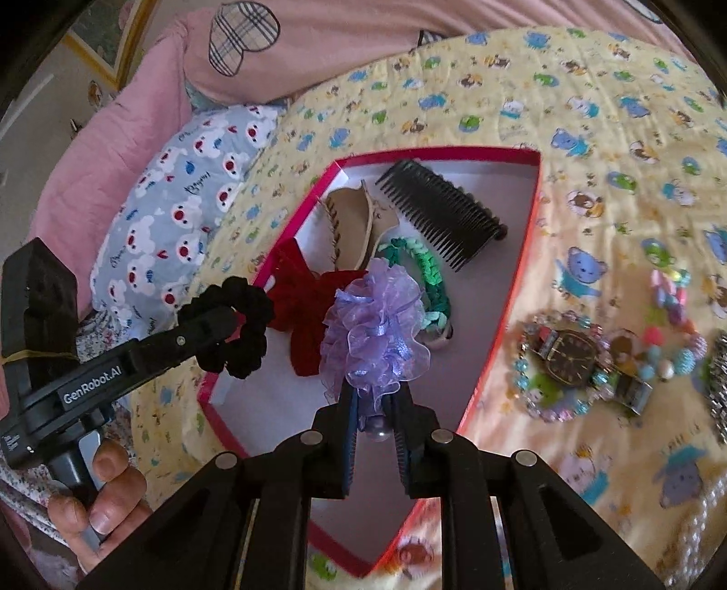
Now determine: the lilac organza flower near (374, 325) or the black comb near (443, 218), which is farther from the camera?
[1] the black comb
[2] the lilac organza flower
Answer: 1
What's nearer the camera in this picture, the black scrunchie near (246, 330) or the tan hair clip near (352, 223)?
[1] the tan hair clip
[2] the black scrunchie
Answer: 2
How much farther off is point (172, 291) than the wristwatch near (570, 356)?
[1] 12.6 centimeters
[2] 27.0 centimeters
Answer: 2
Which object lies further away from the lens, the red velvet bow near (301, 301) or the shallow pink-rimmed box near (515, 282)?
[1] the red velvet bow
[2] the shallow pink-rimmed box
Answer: 1
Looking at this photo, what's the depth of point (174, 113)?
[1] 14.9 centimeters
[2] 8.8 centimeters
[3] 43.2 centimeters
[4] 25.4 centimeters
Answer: 3
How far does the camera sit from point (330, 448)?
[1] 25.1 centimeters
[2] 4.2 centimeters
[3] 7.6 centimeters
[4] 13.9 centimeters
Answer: 3
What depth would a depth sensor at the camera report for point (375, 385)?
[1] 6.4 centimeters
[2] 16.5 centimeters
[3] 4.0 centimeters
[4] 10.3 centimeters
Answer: 4
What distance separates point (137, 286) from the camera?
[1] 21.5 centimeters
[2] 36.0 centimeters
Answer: 2
